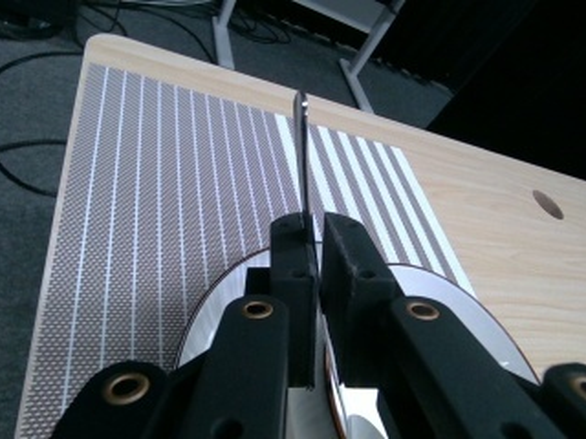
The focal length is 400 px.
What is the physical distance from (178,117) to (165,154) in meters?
0.044

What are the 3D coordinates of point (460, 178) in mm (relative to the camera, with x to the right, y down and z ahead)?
(187, -46, 452)

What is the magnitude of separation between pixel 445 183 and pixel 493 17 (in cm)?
254.1

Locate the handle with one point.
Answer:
(303,156)

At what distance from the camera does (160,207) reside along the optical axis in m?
0.237

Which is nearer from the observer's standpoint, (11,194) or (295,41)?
(11,194)

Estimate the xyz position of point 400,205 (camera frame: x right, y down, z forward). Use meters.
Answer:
(0.096, -0.012, 0.361)

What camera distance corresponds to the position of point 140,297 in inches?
7.80

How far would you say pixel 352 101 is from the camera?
2.045m

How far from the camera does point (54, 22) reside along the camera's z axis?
1258 mm

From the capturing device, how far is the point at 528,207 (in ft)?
1.609

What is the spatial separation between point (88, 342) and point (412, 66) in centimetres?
280.6

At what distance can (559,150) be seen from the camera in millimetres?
1459

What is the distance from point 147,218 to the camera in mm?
228

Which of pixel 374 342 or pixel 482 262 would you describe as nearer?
pixel 374 342

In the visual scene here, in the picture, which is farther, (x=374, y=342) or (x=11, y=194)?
(x=11, y=194)

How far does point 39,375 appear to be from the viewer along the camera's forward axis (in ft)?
0.516

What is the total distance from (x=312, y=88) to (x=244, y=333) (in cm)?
198.2
